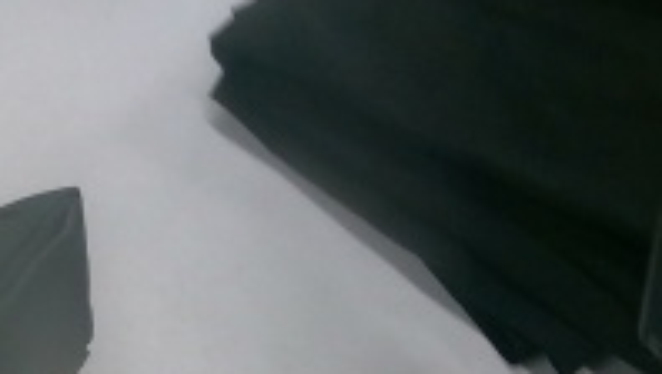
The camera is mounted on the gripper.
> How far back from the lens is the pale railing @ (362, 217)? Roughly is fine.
pale railing not visible
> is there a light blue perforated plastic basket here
no
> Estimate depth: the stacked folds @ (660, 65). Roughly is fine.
0.18 m
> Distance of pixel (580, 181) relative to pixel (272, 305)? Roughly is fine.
0.07 m
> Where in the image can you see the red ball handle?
not found
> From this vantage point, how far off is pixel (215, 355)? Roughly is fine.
0.16 m
